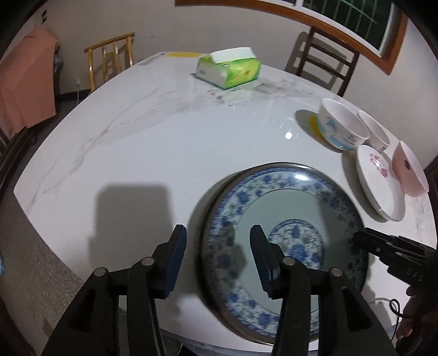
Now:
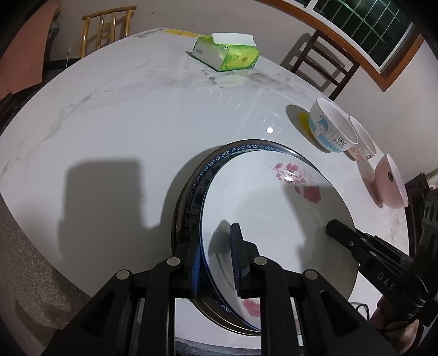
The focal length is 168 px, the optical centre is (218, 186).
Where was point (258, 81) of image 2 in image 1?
[264, 92]
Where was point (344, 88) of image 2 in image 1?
[351, 81]
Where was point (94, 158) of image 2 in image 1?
[121, 187]
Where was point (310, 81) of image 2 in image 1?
[316, 80]
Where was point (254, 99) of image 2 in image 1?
[263, 111]
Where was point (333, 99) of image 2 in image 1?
[342, 94]
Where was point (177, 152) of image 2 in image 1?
[197, 175]
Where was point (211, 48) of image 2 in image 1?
[213, 68]
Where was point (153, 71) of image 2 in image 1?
[163, 98]
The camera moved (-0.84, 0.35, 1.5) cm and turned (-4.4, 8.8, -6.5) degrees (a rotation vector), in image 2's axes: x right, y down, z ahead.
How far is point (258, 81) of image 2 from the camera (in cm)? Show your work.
Match in image 1: (264, 92)
Lens distortion: too large to triangulate
Depth by eye ≈ 32.2 cm
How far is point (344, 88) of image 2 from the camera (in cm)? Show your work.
Match in image 1: (351, 81)
Lens distortion: too large to triangulate
Depth by eye ≈ 78.4 cm
